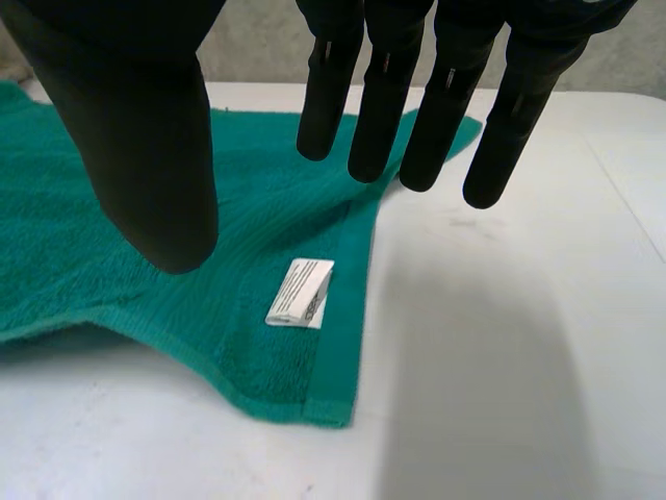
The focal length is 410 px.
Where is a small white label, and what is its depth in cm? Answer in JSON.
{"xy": [300, 294], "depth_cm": 21.2}
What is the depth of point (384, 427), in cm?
16.5
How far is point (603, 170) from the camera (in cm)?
34.2
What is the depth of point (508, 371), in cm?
18.4
